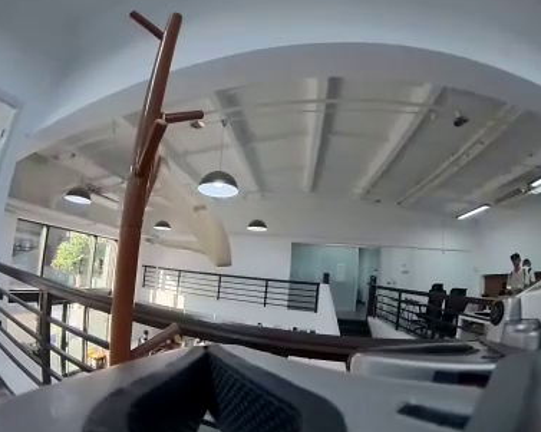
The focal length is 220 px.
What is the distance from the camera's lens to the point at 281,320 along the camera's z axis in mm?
5659

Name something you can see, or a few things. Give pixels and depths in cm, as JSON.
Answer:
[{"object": "rack", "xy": [135, 207], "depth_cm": 27.1}]

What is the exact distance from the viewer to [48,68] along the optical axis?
1.154m

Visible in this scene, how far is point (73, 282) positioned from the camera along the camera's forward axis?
405.7 cm

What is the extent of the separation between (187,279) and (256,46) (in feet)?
21.406

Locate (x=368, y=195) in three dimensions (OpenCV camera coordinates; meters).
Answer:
(2.835, -0.599, 6.477)

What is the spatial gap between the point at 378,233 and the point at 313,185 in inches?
90.02

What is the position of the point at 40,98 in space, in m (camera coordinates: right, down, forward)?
(-1.926, -1.185, 1.137)

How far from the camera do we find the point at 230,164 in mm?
5038

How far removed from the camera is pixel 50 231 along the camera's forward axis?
3.475 metres

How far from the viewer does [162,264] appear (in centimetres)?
634.1

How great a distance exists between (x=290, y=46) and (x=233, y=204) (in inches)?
228.44

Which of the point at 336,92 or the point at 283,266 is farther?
the point at 283,266

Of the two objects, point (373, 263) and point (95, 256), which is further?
point (373, 263)

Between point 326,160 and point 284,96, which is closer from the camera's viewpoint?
point 284,96

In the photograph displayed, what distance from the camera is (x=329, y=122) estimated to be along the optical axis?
12.920ft

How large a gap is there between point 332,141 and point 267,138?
1295 millimetres

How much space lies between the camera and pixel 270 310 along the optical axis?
226.86 inches
